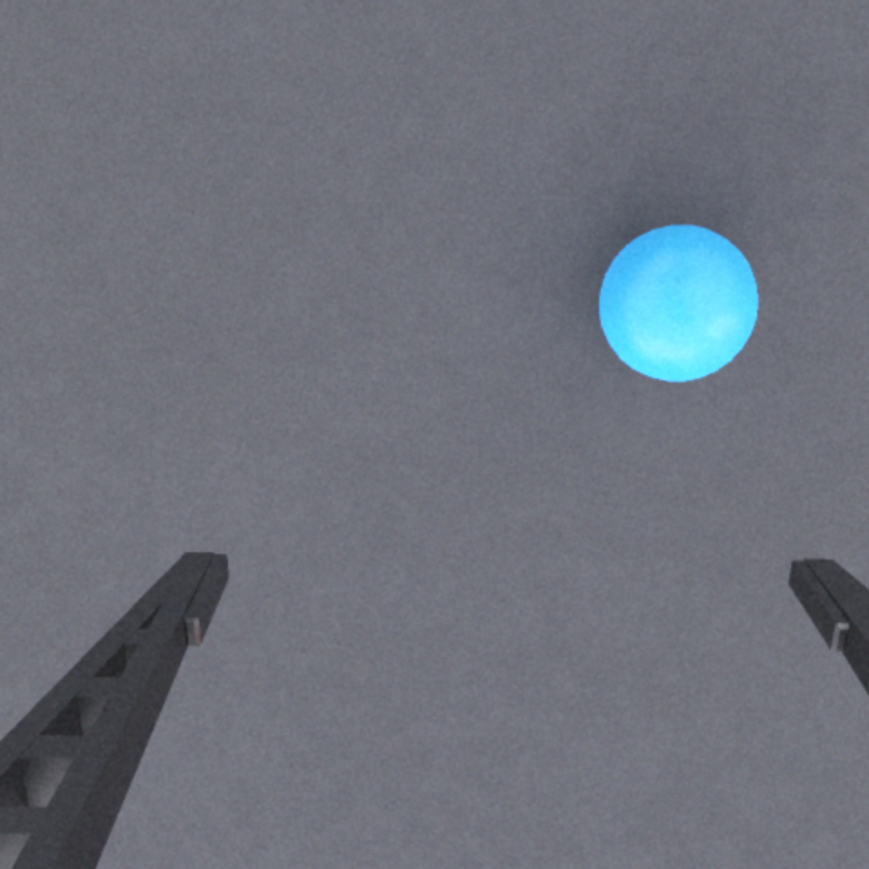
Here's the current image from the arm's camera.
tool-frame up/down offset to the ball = 0.7 in up
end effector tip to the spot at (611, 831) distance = 9.0 in
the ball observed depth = 8.6 in
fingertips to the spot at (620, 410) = 5.4 in
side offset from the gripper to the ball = 1.7 in to the right
